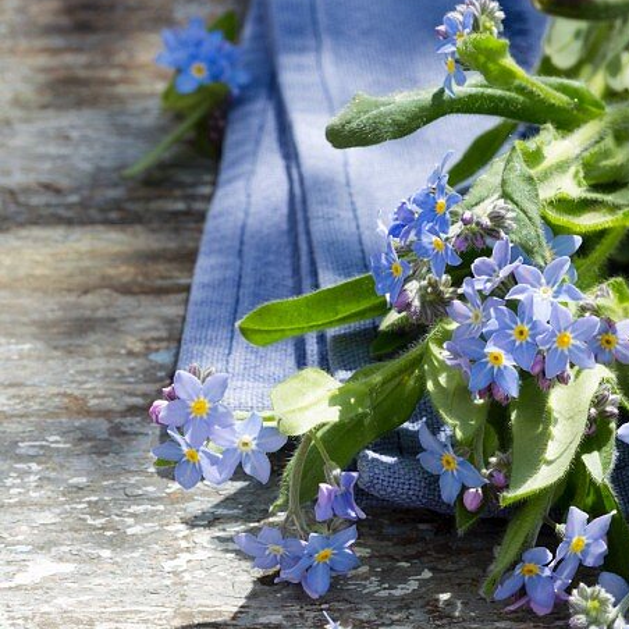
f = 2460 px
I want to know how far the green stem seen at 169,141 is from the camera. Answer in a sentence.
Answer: It's roughly 452 mm from the lens.
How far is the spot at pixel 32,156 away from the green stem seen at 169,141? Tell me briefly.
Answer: roughly 25 mm
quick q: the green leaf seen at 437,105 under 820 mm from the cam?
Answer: Yes.
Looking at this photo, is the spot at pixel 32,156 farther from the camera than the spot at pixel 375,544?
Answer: Yes.
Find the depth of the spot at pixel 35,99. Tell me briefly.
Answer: About 468 mm from the camera.
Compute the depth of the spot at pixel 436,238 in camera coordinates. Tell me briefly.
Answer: Roughly 348 mm from the viewpoint.
